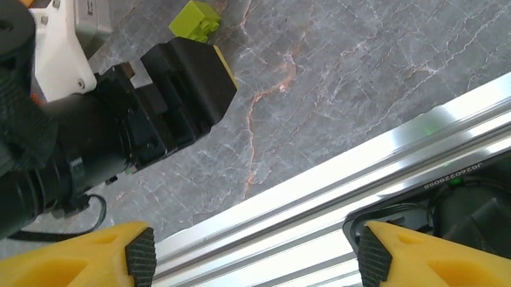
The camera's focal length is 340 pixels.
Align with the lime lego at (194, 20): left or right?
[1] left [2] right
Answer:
1
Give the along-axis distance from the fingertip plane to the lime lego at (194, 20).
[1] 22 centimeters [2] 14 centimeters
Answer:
1
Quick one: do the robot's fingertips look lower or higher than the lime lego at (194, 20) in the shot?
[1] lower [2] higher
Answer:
1
